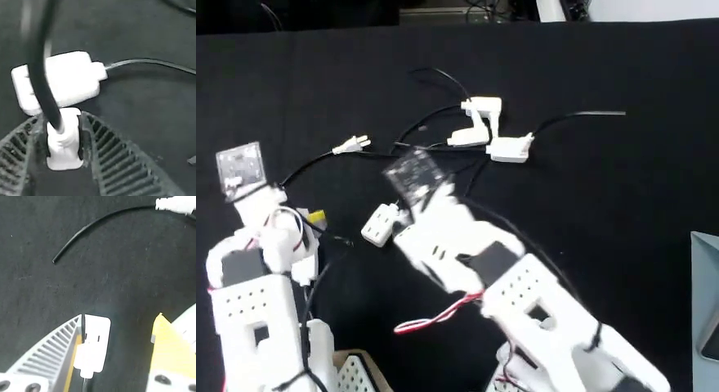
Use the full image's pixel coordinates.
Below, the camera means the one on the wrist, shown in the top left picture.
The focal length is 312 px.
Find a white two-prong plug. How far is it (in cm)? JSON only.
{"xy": [62, 145], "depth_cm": 12.3}
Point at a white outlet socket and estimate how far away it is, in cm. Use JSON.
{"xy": [58, 81], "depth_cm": 19.3}
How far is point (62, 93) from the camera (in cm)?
19.1
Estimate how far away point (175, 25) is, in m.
0.23
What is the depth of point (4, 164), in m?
0.10
